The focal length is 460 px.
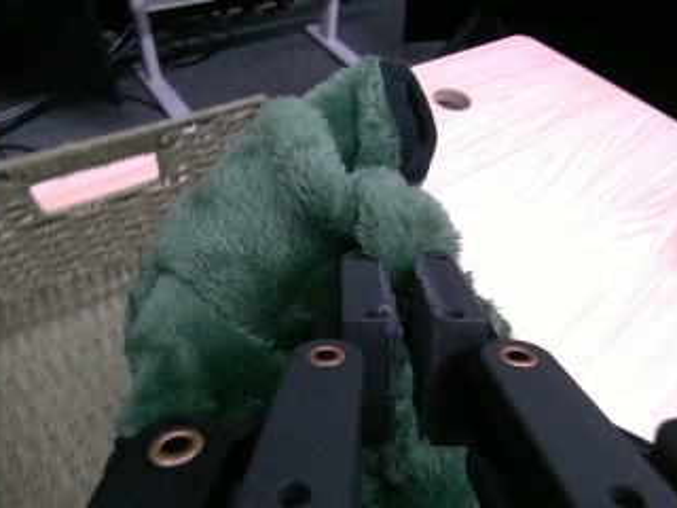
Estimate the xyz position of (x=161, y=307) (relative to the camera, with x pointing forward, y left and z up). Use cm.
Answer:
(10.6, 4.0, -1.2)

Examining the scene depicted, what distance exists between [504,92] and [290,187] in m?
0.584

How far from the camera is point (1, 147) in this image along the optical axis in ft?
4.663

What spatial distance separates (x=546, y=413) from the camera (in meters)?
0.058

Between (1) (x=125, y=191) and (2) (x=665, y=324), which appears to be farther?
(2) (x=665, y=324)

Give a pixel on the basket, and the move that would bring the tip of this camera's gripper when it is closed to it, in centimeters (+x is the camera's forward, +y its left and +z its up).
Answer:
(1, 244), offset (20.3, 24.2, 1.4)

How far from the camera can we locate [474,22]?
1.624 meters

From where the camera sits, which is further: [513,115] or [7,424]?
[513,115]

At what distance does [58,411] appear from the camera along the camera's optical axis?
11.89 inches

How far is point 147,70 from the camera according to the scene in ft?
5.245

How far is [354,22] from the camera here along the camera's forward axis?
7.090 ft

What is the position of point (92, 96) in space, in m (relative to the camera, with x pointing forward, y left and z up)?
(1.389, 0.735, 0.471)

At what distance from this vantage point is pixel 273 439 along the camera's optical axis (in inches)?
2.12

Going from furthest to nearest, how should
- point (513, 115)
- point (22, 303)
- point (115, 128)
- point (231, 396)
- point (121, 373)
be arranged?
1. point (115, 128)
2. point (513, 115)
3. point (22, 303)
4. point (121, 373)
5. point (231, 396)

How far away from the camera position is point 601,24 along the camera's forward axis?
1320 millimetres

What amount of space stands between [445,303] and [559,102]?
625 mm

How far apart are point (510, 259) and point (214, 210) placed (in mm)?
361

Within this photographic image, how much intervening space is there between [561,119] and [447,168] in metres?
0.203
